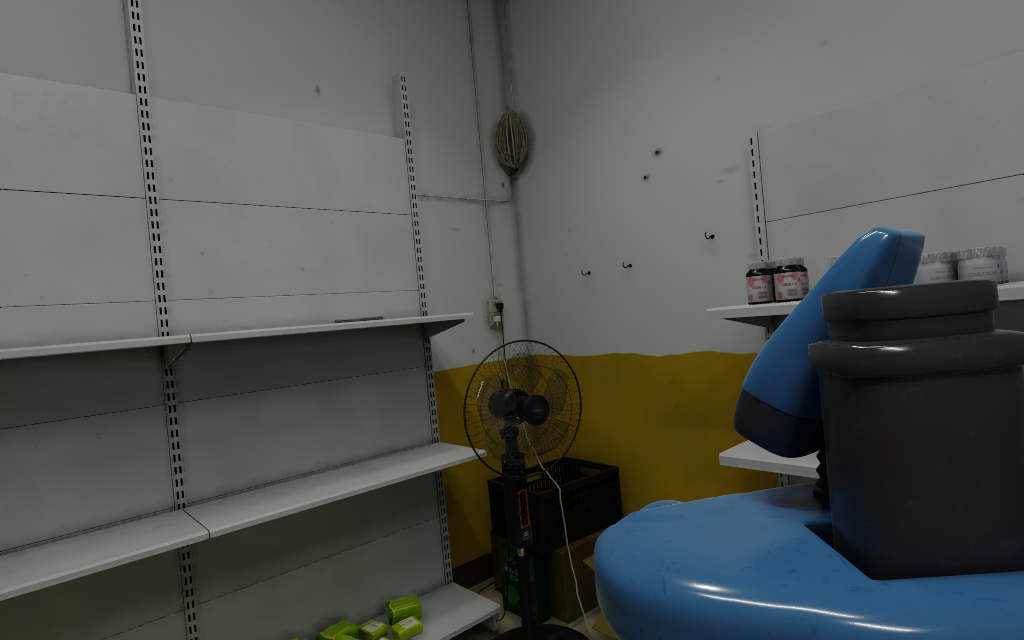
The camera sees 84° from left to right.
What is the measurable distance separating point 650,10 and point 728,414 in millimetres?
1524

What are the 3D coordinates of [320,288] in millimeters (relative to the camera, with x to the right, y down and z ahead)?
(-669, -110, 1987)

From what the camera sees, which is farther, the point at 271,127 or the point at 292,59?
the point at 292,59

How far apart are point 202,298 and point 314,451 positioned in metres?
0.616

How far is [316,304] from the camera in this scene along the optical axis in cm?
197.4

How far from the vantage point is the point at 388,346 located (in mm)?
2152

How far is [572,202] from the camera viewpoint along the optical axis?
248.9 cm

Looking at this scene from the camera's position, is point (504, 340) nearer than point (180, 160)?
No

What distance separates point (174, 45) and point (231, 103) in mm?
221

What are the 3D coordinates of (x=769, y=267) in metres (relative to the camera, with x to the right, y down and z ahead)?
(0.734, -0.150, 1.622)

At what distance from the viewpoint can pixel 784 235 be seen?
1786mm

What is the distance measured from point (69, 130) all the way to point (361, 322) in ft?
3.040

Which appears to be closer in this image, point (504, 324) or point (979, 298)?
point (979, 298)

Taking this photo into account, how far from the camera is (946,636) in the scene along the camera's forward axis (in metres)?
0.449

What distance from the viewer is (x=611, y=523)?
230.6 centimetres

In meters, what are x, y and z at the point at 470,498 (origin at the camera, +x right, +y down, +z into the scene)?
(-0.181, 0.779, 2.484)

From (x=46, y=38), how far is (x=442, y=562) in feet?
7.011

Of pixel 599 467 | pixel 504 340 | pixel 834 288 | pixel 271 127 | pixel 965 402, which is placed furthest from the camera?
pixel 504 340

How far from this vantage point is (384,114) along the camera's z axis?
230.9 cm

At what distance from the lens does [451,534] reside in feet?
7.895

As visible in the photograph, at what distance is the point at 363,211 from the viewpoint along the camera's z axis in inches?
83.28

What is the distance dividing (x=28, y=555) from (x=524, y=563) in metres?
1.326

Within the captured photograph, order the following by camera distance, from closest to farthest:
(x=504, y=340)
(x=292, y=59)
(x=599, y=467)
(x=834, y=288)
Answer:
(x=834, y=288) < (x=292, y=59) < (x=599, y=467) < (x=504, y=340)
